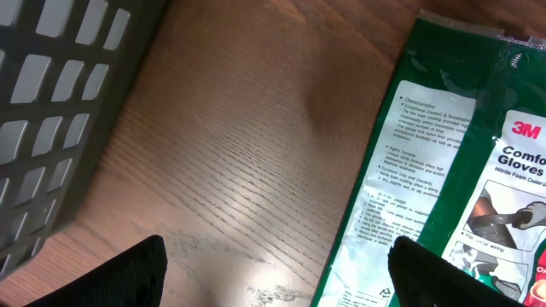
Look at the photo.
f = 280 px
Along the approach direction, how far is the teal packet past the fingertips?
8.7 cm.

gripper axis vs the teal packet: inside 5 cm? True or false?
False.

